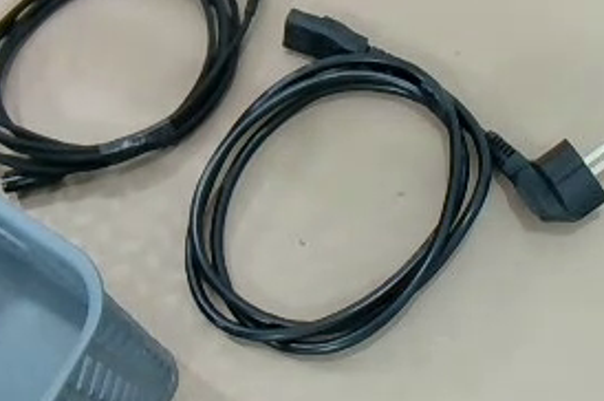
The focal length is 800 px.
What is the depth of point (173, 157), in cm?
41.8
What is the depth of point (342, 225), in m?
0.399
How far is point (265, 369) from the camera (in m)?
0.380
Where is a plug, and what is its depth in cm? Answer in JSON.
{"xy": [556, 186], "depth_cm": 37.0}
